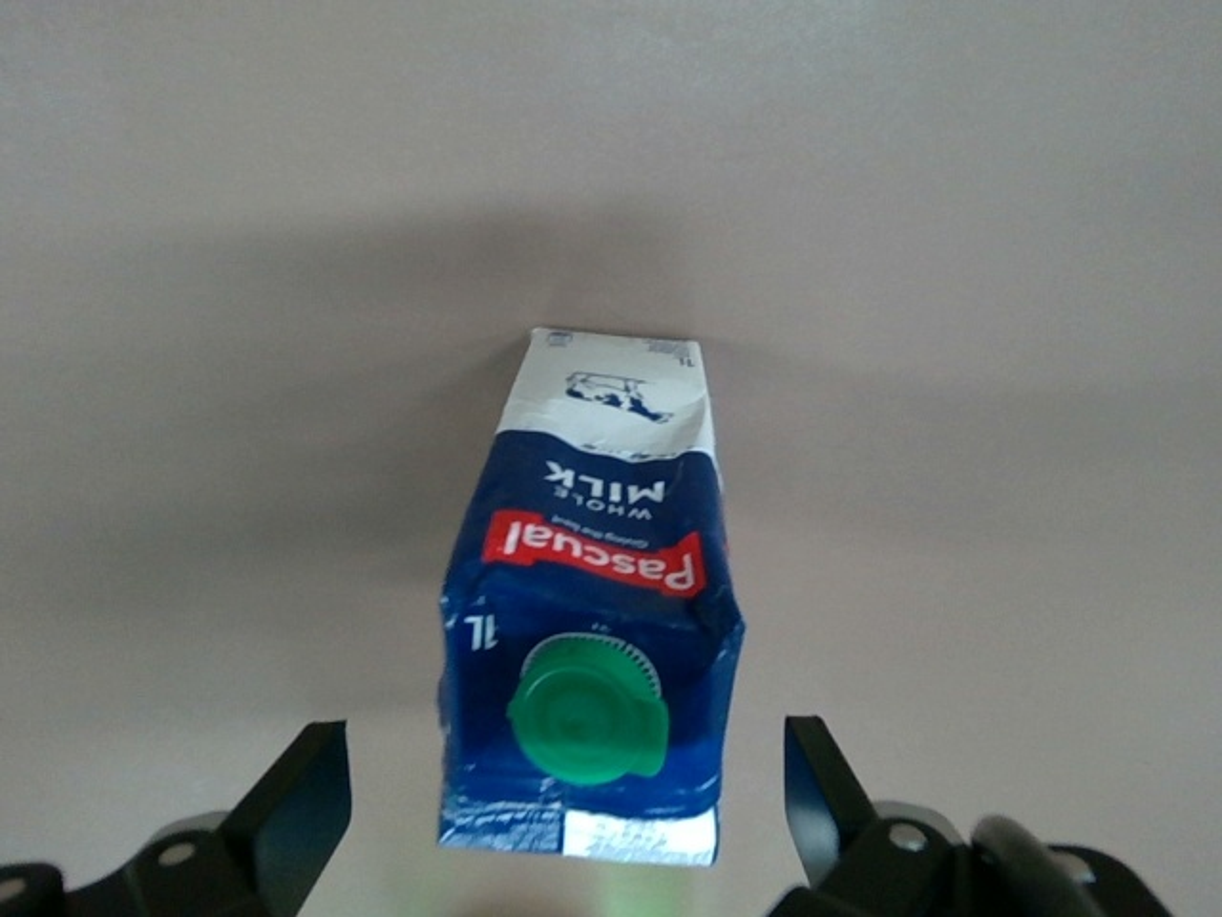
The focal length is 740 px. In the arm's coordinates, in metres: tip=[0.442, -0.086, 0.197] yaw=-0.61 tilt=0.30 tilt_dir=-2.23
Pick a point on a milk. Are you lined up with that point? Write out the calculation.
Milk: pixel (594, 572)
Spot straight below the gripper: (566, 730)
Offset right in the image ≈ 0.006 m
Offset up in the image ≈ 0.023 m
Image right, in the arm's axes = (cos(yaw), sin(yaw)) = (cos(-0.61), sin(-0.61)) = (0.820, -0.573)
Image up, in the arm's axes = (-sin(yaw), cos(yaw)) = (0.573, 0.820)
Move = offset right × image right + offset up × image up = 0.006 × (0.820, -0.573) + 0.023 × (0.573, 0.820) = (0.018, 0.015) m
New position = tip + move = (0.442, -0.086) + (0.018, 0.015) = (0.460, -0.071) m
Length of the move = √(0.018² + 0.015²) = 0.023 m
Lined up (within 0.02 m)? 0.023 ≥ 0.02, so no
